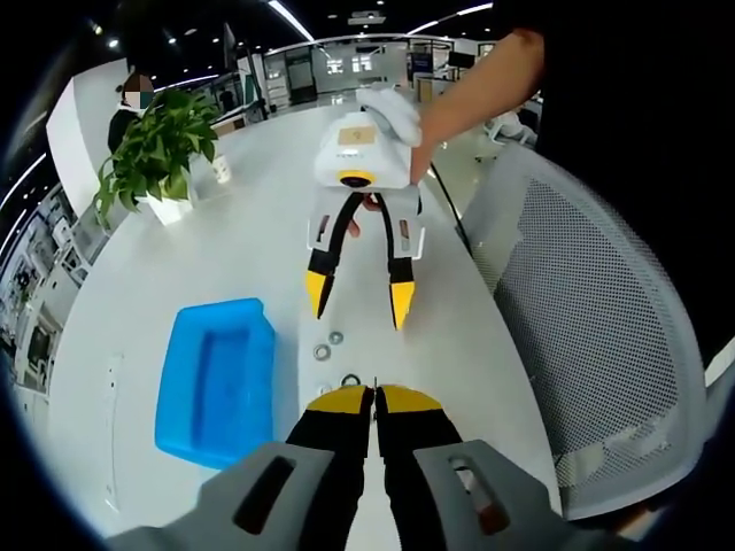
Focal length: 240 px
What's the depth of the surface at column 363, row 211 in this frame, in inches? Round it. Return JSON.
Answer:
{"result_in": 15}
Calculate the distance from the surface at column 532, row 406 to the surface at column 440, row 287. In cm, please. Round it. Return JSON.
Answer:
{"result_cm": 17}
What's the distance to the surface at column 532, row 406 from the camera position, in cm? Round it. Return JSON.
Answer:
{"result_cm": 17}
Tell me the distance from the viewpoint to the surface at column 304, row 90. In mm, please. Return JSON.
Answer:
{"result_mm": 4393}
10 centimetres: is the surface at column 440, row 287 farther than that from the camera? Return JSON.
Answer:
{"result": true}
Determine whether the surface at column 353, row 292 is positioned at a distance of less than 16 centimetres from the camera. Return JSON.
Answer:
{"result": false}
